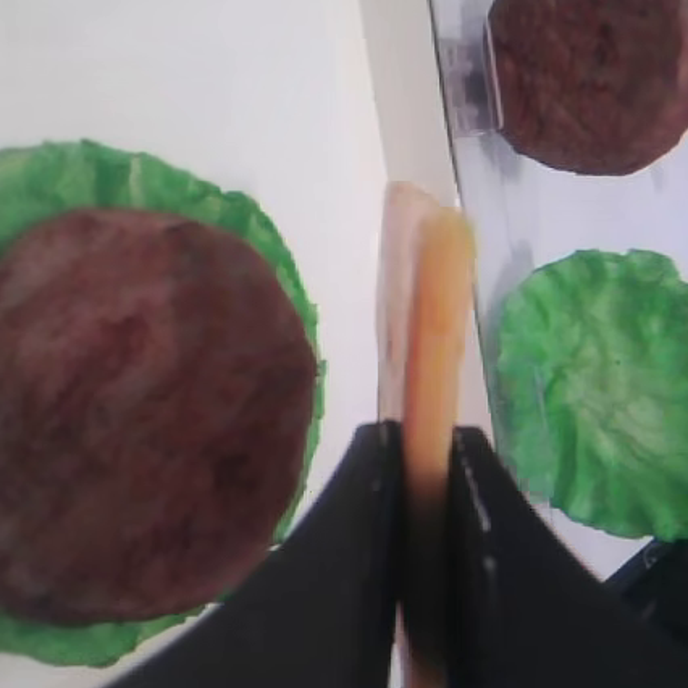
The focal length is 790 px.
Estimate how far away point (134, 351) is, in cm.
17.3
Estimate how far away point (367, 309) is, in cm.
27.8
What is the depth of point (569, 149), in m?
0.302
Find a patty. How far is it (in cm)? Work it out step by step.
Pixel: (109, 409)
Edges: (68, 624), (164, 214)
Span in pixels = √((164 - 68)² + (624 - 214)²) = 421 px
True span ≈ 8.8 cm
Depth = focal length × true span / span in pixels = 790 × 8.8 / 421 = 16.5 cm
